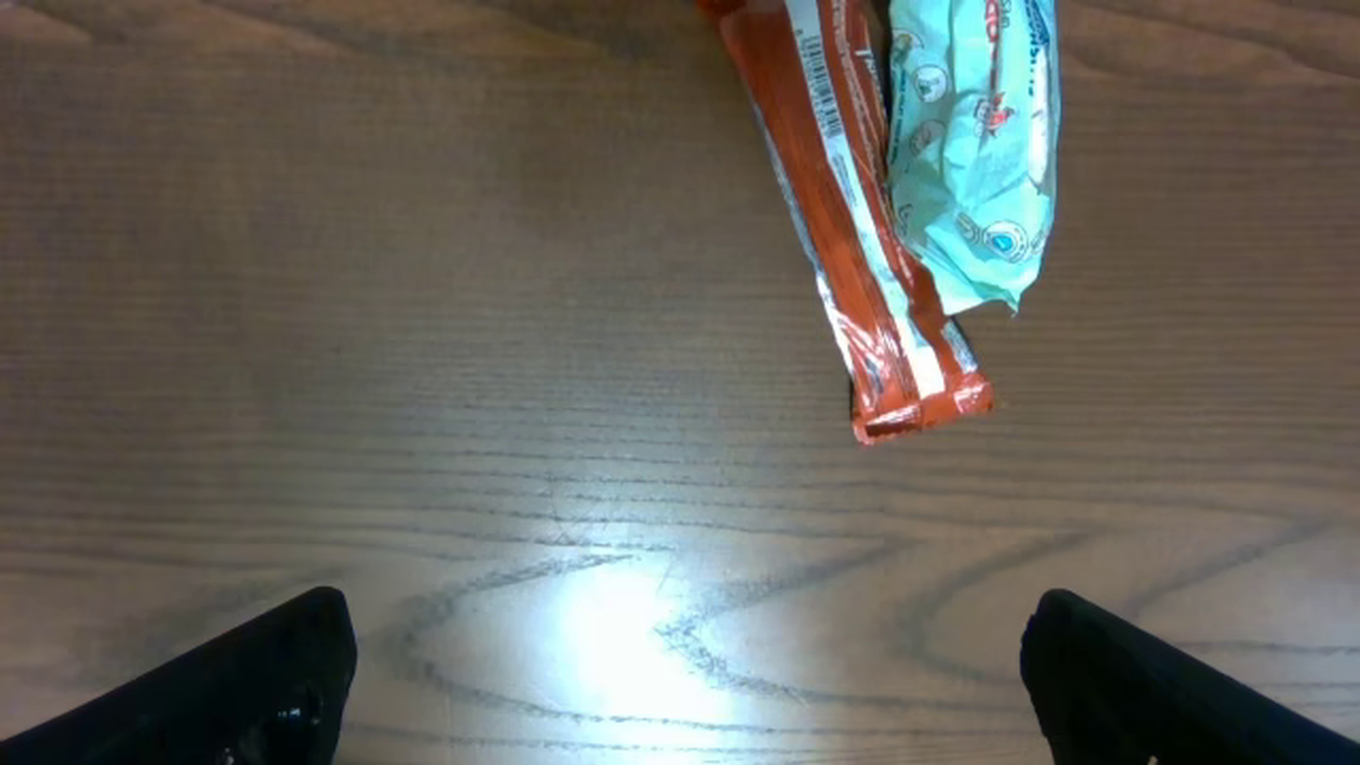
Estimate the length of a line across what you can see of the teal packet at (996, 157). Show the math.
Physical size ≈ 4.8 cm
Endpoints: (889, 157), (1055, 157)
Apparent size = 1055 − 889 = 166 px
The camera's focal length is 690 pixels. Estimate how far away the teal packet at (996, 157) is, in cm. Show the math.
Depth = focal length × physical size ÷ apparent size = 690 × 4.8 ÷ 166 = 20.0 cm
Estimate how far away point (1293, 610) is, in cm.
31.2
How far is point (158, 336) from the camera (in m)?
0.23
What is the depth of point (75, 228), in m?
0.22
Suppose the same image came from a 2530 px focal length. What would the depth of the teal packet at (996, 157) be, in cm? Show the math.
Depth = focal length × physical size ÷ apparent size = 2530 × 4.8 ÷ 166 = 73.2 cm
